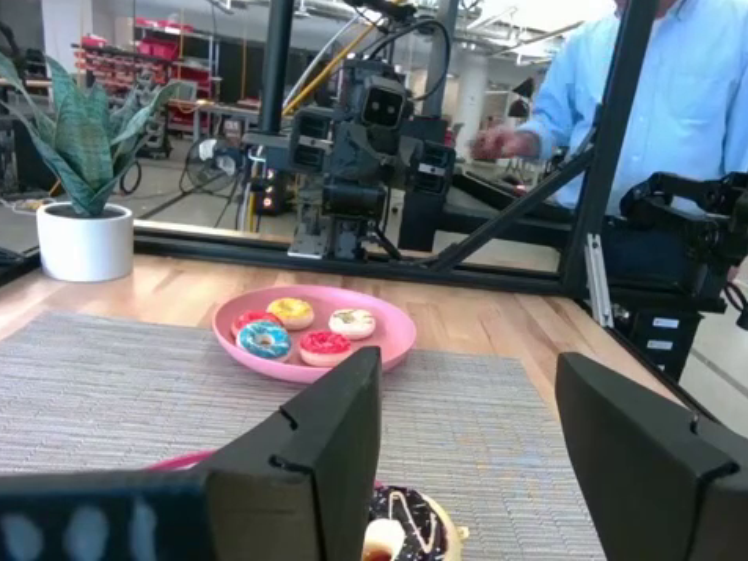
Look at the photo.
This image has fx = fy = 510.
the move, not forward, that aims the claw at the chocolate donut at 410,528 in m? Round it.
Shift it 0.02 meters left and 0.13 meters down.

Along the viewing direction, how far away is the chocolate donut at 410,528 in m? Round it.
Roughly 0.24 meters from the viewpoint.

